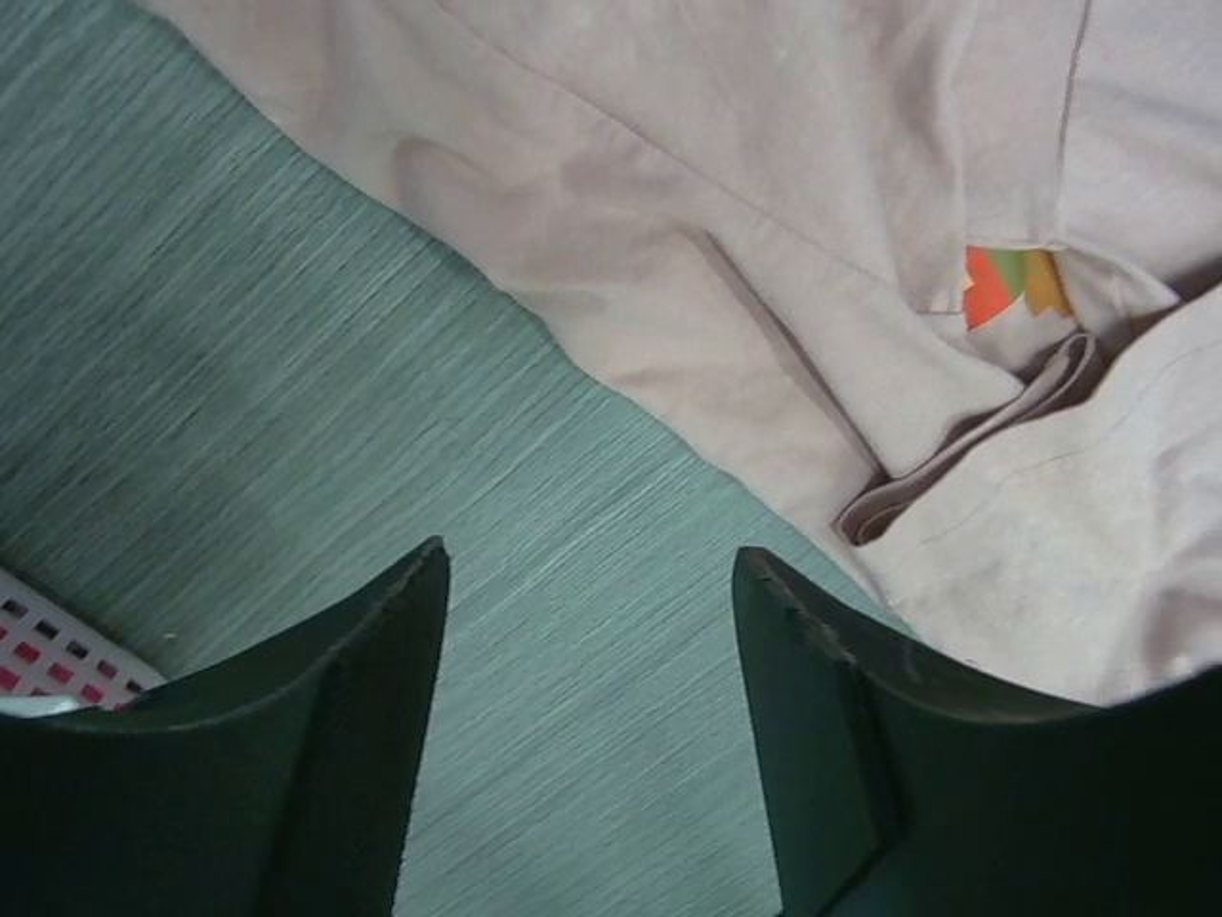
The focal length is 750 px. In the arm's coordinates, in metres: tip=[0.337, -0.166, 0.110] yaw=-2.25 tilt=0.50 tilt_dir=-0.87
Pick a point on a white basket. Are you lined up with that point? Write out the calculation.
White basket: at (52, 658)
Going straight down, the gripper lands at: (566, 405)
Error right in the image ≈ -0.154 m
Error up in the image ≈ -0.062 m
Image right, in the arm's axes = (cos(yaw), sin(yaw)) = (cos(-2.25), sin(-2.25)) = (-0.628, -0.778)
Image up, in the arm's axes = (-sin(yaw), cos(yaw)) = (0.778, -0.628)
Move = error right × image right + error up × image up = -0.154 × (-0.628, -0.778) + (-0.062) × (0.778, -0.628) = (0.048, 0.159) m
Goal = tip + move = (0.337, -0.166) + (0.048, 0.159) = (0.385, -0.007) m
Distance to move = √(0.048² + 0.159²) = 0.166 m
Lined up (within 0.02 m)? 0.166 ≥ 0.02, so no
